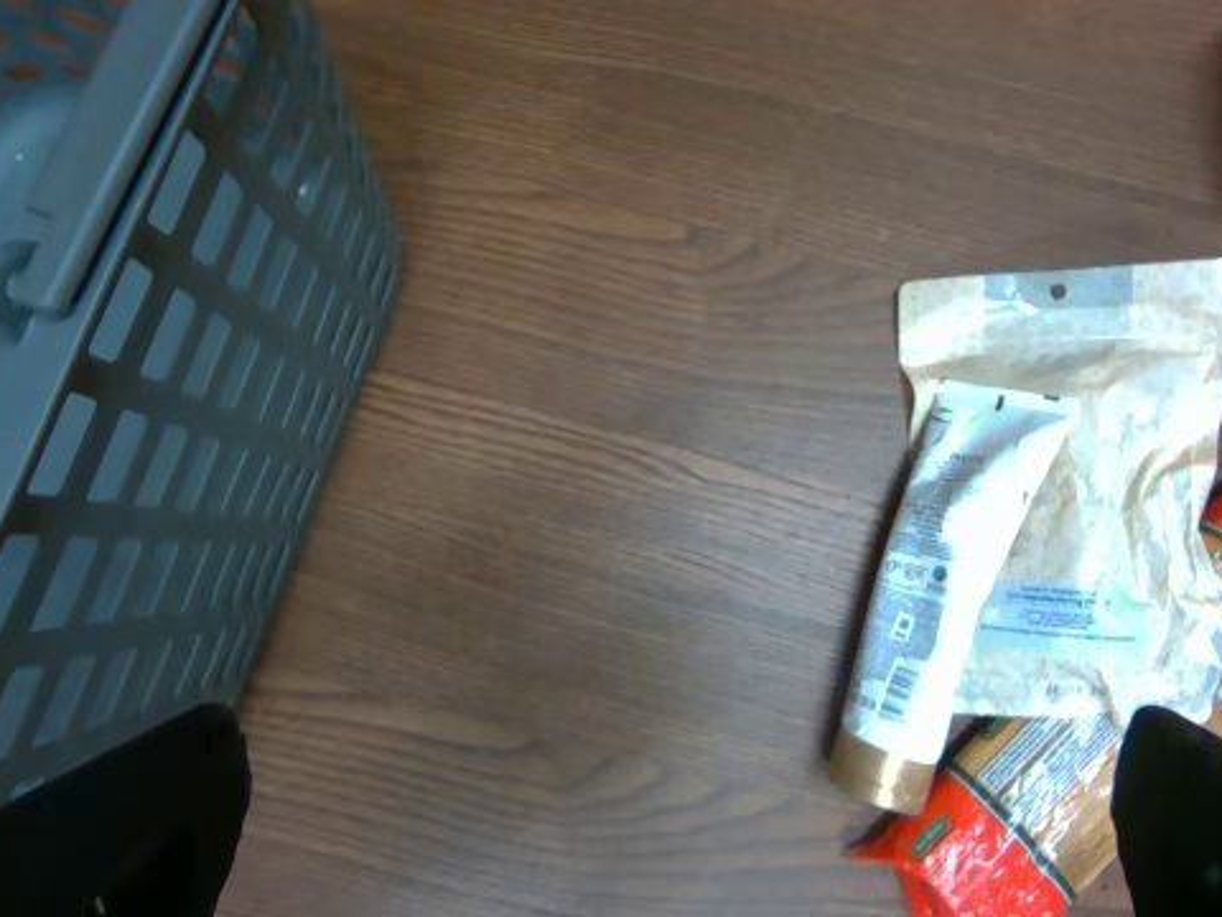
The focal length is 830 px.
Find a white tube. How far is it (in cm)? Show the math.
Pixel: (999, 429)
Opposite edges: (857, 795), (1011, 390)
Span in the image = sqrt((1011 - 857)^2 + (795 - 390)^2) = 433 px
Actual span: about 21.2 cm
Depth = focal length * actual span / span in the image = 830 * 21.2 / 433 = 40.6 cm
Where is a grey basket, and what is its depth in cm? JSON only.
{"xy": [126, 227], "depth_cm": 18.5}
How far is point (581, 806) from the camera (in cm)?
41.8
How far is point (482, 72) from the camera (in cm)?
47.2
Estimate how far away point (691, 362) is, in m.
0.45
